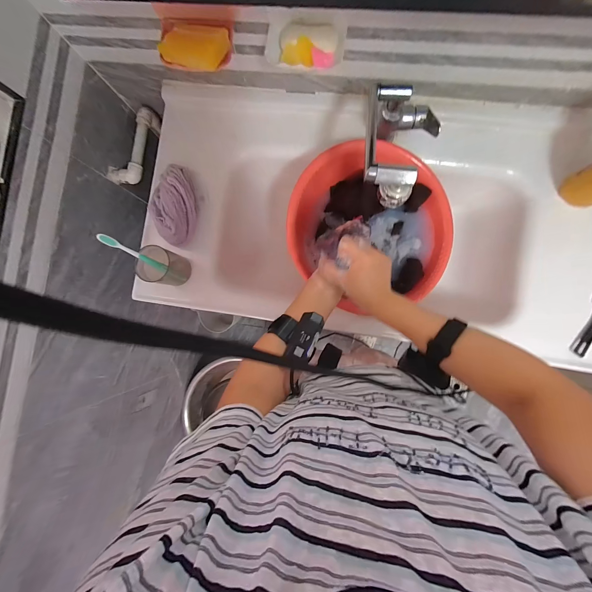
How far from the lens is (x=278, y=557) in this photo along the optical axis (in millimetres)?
156

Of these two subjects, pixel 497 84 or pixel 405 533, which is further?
pixel 497 84

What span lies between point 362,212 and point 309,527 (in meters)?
0.585

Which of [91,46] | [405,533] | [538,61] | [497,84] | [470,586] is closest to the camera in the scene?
[470,586]

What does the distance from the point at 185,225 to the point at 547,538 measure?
2.180 feet

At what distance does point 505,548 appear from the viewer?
15.9 cm

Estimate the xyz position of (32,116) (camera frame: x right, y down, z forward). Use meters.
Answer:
(-0.528, -0.360, 0.545)

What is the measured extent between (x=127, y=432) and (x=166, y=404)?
9.39 inches

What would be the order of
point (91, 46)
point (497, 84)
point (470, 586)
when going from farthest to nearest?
point (91, 46)
point (497, 84)
point (470, 586)

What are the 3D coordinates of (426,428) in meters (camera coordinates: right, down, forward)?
(0.117, 0.119, 0.245)

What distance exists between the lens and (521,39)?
0.429m

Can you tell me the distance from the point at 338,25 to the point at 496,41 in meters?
0.258

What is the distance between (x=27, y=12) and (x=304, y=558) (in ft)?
2.970

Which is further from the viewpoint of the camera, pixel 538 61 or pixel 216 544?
pixel 538 61

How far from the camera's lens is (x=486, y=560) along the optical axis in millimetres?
154

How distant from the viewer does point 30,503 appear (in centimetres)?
65.7

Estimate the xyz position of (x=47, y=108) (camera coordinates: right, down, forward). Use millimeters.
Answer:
(-519, -392, 568)

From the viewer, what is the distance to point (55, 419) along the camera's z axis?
69.6 cm

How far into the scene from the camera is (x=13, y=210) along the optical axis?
1.809 ft

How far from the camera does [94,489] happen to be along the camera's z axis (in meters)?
0.882

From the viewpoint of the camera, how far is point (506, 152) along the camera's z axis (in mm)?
578

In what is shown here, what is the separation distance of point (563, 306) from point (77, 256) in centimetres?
110.9
